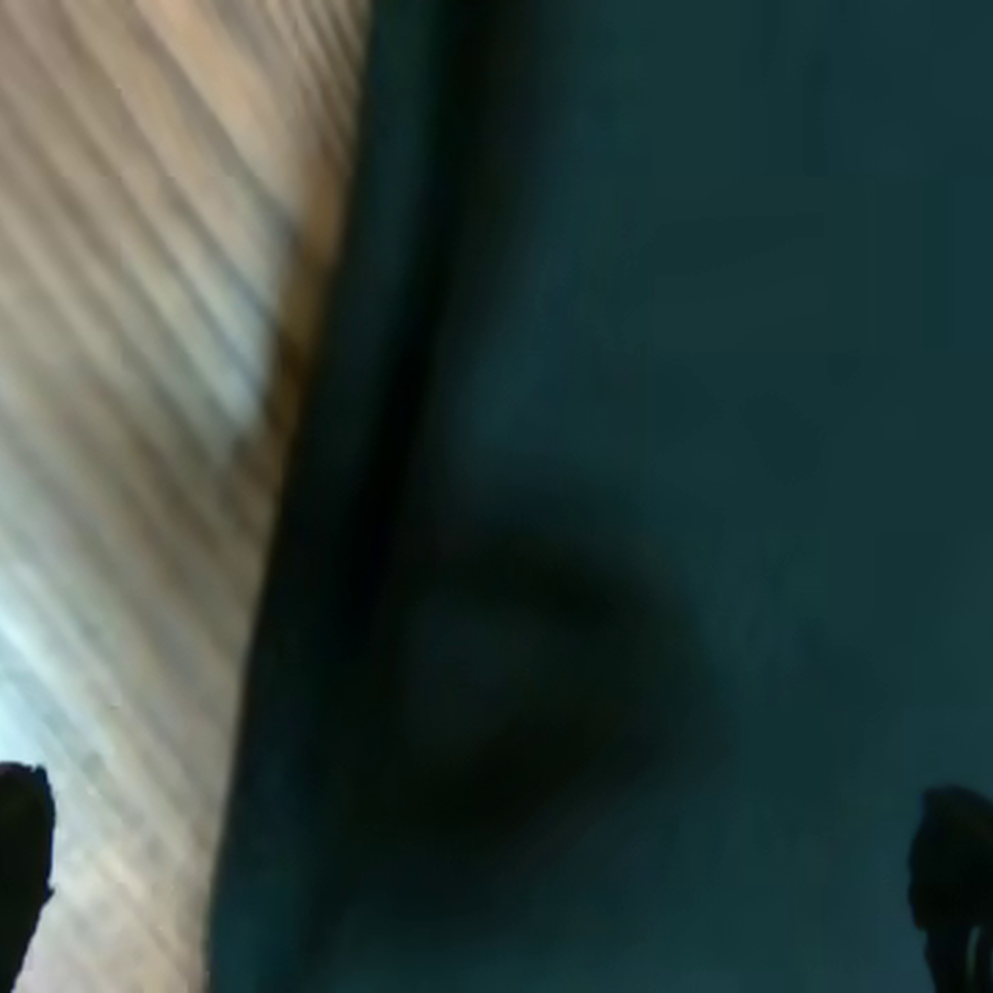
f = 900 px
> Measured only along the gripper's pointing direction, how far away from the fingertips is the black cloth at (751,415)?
around 54 millimeters
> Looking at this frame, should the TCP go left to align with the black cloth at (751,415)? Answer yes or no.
no
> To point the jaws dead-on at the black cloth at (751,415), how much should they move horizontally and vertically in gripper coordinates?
41 millimeters to the right; 25 millimeters up
